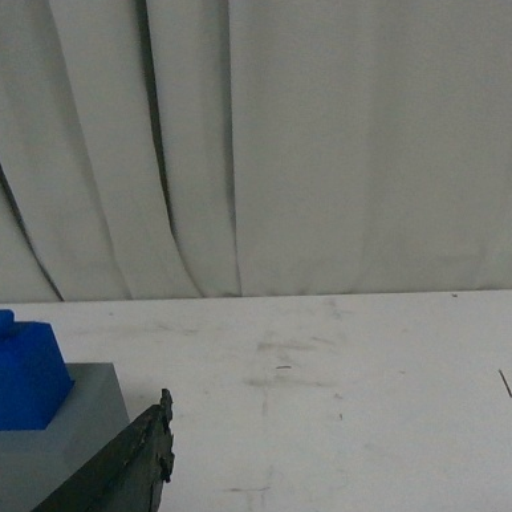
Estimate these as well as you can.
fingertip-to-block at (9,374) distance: 28.9 centimetres.
